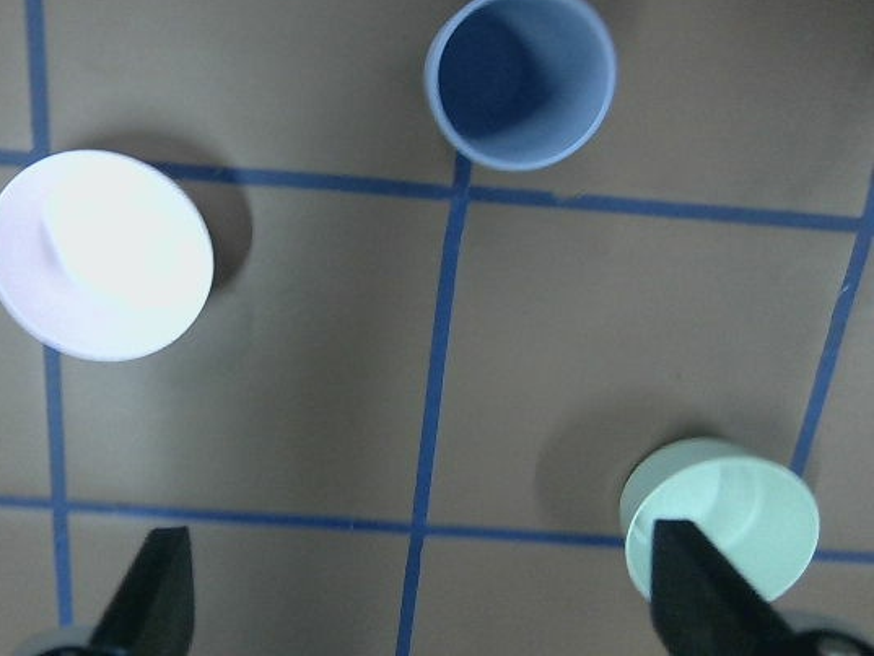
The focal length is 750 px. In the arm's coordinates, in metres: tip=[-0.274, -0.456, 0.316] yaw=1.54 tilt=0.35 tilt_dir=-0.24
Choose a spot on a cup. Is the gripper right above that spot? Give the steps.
Cup: at (756, 510)
Where the gripper would land: (417, 131)
Gap right in the image ≈ 0.235 m
Gap up in the image ≈ -0.248 m
Image right, in the arm's axes = (cos(yaw), sin(yaw)) = (cos(1.54), sin(1.54)) = (0.031, 1.000)
Image up, in the arm's axes = (-sin(yaw), cos(yaw)) = (-1.000, 0.031)
Move = gap right · image right + gap up · image up = 0.235 · (0.031, 1.000) + (-0.248) · (-1.000, 0.031) = (0.255, 0.227) m
New position = tip + move = (-0.274, -0.456) + (0.255, 0.227) = (-0.019, -0.229) m
Length of the move = √(0.255² + 0.227²) = 0.341 m
Lined up (within 0.02 m)? 0.341 ≥ 0.02, so no
